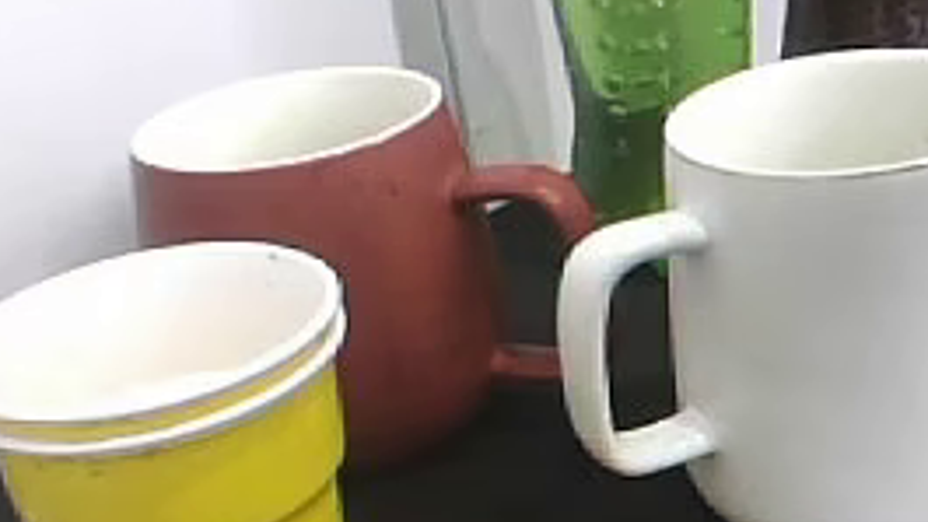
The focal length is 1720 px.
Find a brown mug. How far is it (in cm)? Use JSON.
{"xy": [323, 229], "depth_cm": 39.4}
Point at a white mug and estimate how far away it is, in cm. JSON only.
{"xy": [863, 306], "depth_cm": 33.3}
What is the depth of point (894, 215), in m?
0.326
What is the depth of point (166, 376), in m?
0.346
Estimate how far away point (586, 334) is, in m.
0.343
